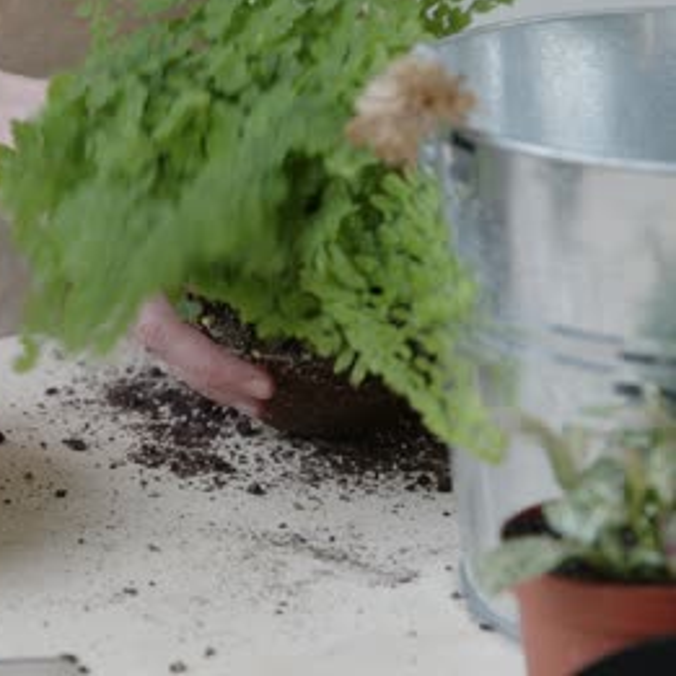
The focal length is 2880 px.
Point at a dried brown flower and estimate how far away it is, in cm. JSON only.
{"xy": [407, 107], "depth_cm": 132.9}
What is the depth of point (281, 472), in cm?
173.7
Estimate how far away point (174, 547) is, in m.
1.636
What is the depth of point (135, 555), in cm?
162.6
